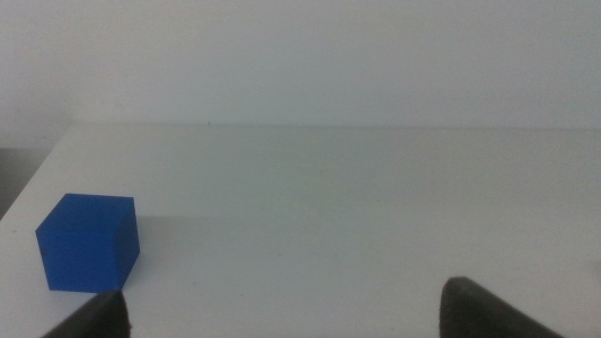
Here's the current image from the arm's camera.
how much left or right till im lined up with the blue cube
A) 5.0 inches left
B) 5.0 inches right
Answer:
A
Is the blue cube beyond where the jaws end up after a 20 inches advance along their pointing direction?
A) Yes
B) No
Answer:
B
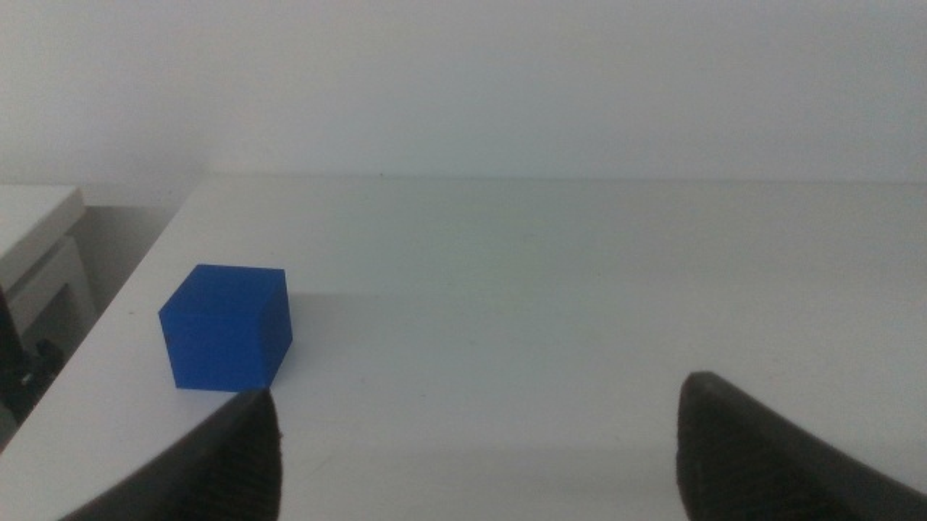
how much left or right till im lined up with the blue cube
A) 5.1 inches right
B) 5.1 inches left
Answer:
B
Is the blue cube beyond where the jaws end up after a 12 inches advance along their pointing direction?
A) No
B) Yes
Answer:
A
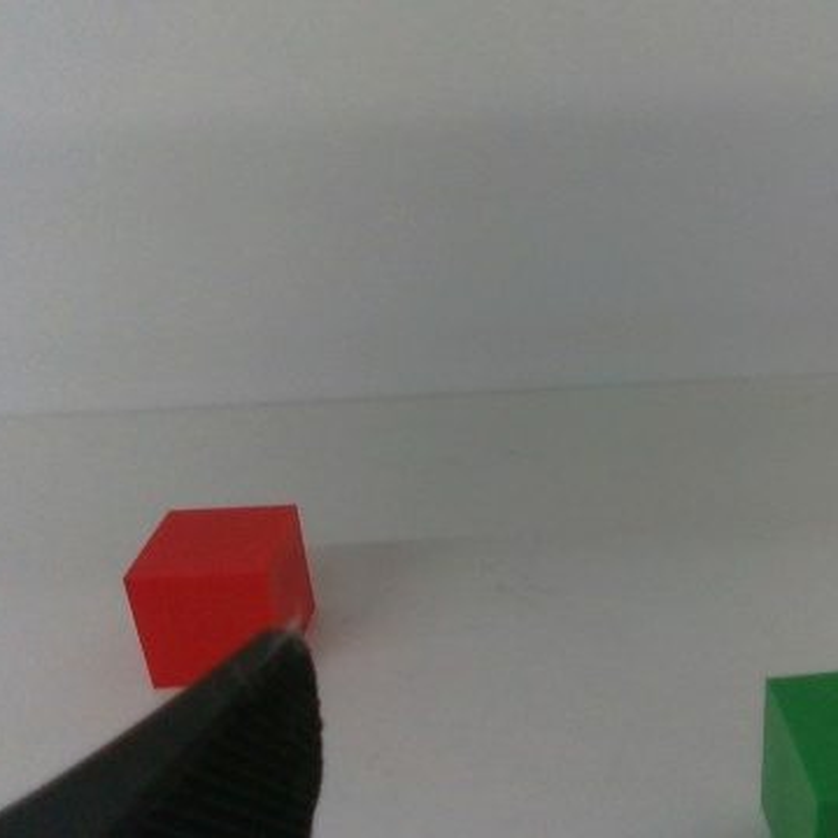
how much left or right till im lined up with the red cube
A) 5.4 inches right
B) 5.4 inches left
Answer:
B
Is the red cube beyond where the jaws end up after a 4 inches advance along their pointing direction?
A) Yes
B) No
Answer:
A
